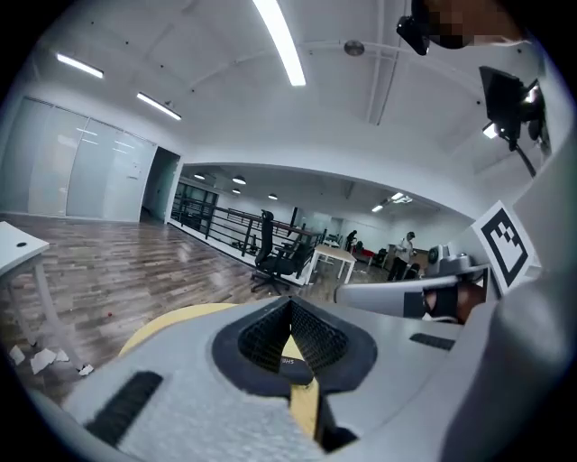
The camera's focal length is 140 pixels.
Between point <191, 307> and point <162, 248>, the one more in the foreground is point <191, 307>.
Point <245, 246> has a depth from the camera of 9 ft.
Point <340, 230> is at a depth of 18 ft.
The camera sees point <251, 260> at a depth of 9 ft.
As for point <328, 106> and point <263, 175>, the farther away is point <263, 175>.
